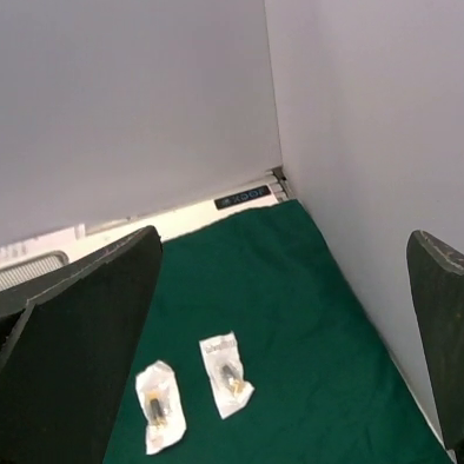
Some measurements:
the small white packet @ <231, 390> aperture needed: 4.5 cm
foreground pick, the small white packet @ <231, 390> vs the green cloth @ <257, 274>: the small white packet
